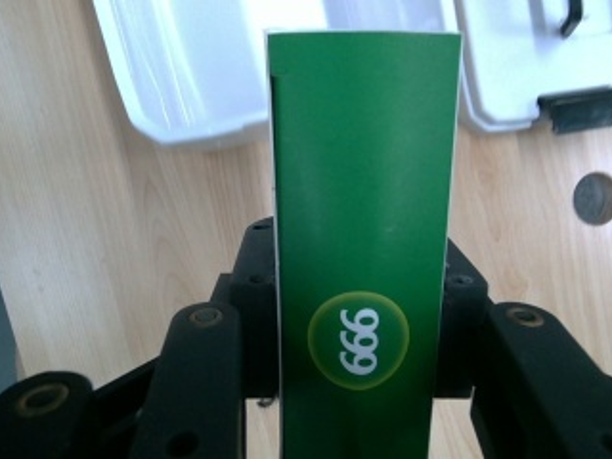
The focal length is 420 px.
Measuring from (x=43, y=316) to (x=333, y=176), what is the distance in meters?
0.337

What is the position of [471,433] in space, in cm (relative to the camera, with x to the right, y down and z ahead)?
(15.0, 18.5, 37.5)

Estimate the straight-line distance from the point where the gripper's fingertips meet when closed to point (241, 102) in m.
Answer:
0.250

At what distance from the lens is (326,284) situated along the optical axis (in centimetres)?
7.1

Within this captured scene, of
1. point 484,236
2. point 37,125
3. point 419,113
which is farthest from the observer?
point 484,236

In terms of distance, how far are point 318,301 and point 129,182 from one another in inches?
11.50

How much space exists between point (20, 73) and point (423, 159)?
0.353 m

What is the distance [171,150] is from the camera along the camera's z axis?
1.069 feet

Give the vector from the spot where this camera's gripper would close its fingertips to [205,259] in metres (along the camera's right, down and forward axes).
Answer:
(-0.090, 0.017, 0.222)

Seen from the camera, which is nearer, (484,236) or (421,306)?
(421,306)

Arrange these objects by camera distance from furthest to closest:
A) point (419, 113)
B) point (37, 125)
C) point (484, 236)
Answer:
1. point (484, 236)
2. point (37, 125)
3. point (419, 113)

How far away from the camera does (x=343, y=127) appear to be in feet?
0.212

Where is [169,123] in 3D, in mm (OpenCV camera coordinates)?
(-106, -83, 323)

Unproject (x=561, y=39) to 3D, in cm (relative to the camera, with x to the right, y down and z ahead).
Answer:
(20.7, -15.4, 33.4)

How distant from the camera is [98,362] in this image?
1.077 feet

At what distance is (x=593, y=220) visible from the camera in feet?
1.246

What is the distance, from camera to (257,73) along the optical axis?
1.081ft

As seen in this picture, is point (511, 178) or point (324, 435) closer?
point (324, 435)

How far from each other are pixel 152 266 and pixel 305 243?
28.9 cm

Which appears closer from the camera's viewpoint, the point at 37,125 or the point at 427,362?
the point at 427,362

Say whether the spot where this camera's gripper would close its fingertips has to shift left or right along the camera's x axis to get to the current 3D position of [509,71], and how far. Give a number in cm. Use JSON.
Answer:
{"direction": "right", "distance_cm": 15.4}

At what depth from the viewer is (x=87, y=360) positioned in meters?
0.327

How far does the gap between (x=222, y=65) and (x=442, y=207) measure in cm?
29.9

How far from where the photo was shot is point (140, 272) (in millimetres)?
329

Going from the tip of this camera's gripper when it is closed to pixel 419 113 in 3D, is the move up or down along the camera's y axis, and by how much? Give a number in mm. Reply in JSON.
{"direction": "up", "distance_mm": 24}

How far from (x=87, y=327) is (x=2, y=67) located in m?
0.206

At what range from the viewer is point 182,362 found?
62 millimetres
